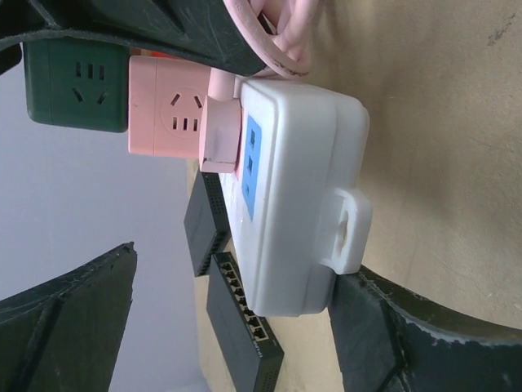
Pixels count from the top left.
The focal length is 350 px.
<question>Can you tell me which way the gripper should slide sideways to line up with the white power strip seen at (299, 210)?
[1] left
[2] right</question>
<answer>2</answer>
<question>Would you say the pink power block seen at (167, 81) is closer to the viewer than the white power strip seen at (299, 210), or farther from the viewer?
[1] closer
[2] farther</question>
<answer>2</answer>
<question>The white power strip seen at (299, 210) is where the pink power block seen at (167, 81) has to end up. Which way does it move, left or right?
[1] left
[2] right</question>
<answer>2</answer>
<question>Against the white power strip seen at (299, 210), is the pink power block seen at (167, 81) down or up in the picture?
[1] up
[2] down</question>
<answer>1</answer>
